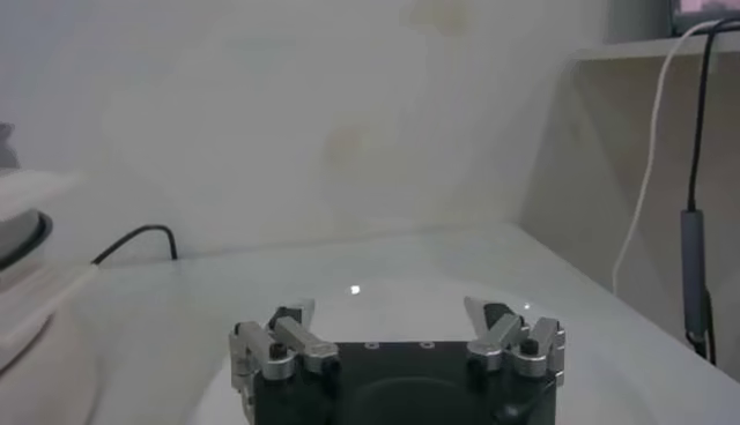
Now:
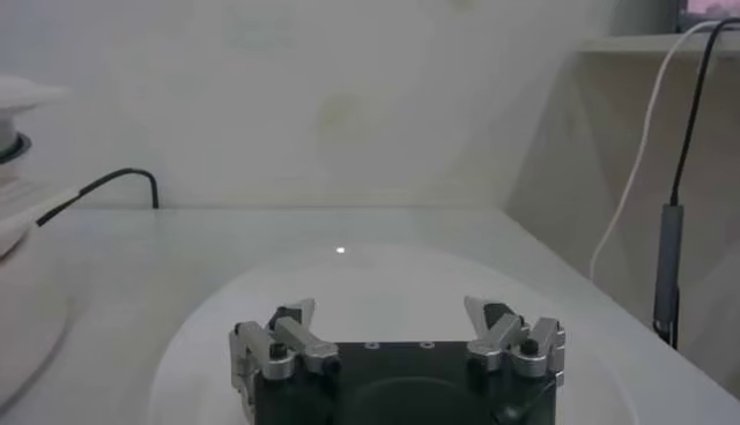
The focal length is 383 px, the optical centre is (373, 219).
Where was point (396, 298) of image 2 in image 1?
[416, 335]
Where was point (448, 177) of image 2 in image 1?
[458, 199]
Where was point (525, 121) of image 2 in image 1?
[530, 136]
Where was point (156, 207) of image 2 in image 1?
[175, 258]
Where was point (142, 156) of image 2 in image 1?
[158, 211]
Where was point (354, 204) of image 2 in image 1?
[367, 236]
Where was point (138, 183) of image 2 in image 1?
[155, 237]
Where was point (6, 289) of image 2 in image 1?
[35, 369]
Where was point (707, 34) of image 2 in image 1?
[704, 36]
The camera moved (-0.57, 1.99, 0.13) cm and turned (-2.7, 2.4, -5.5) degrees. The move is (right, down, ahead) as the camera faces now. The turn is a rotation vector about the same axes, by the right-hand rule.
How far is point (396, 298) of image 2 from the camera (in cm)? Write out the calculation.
Match in image 1: (416, 335)
Lens distortion: small
Without the rotation = (416, 335) rotated by (2.7, -2.4, 5.5) degrees = (389, 318)
Shift in y = 318 - 298 = 20 px
Pixels from centre = 318 - 219 = 99 px
Depth = (focal length * move down - pixels from centre * move ahead) / shift = (383 * 1.99 - 99 * 0.13) / 20 = (762.17 - 12.87) / 20 = 749.3 / 20 = 37.5 cm
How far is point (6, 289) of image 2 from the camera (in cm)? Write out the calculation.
Match in image 1: (35, 369)
Lens distortion: small
Without the rotation = (35, 369) rotated by (2.7, -2.4, 5.5) degrees = (-2, 320)
Shift in y = 320 - 289 = 31 px
Pixels from centre = 320 - 219 = 101 px
Depth = (focal length * move down - pixels from centre * move ahead) / shift = (383 * 1.99 - 101 * 0.13) / 31 = (762.17 - 13.13) / 31 = 749.04 / 31 = 24.2 cm
